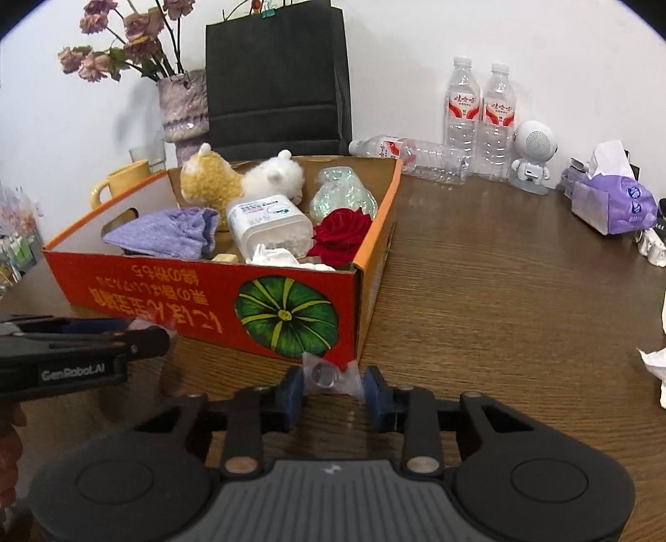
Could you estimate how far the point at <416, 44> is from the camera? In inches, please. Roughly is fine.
16
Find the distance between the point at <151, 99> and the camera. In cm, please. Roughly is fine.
59
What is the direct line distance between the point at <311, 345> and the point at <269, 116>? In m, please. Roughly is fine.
0.46
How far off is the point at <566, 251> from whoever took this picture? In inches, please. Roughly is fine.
11
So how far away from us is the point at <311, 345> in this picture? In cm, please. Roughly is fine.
17
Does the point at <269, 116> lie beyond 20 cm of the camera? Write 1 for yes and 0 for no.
1
